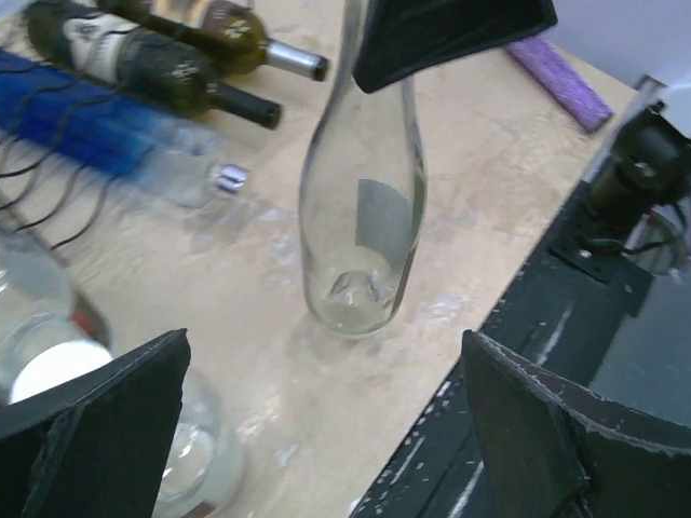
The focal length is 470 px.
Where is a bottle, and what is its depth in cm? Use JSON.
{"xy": [363, 177], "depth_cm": 25.5}
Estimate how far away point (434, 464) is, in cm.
38.7
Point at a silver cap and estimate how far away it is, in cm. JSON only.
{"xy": [232, 175], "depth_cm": 43.0}
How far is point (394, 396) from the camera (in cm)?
41.5
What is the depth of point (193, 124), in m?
0.446
